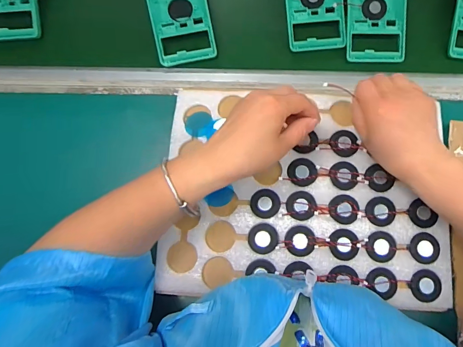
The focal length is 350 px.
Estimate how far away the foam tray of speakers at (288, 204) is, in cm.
40.5
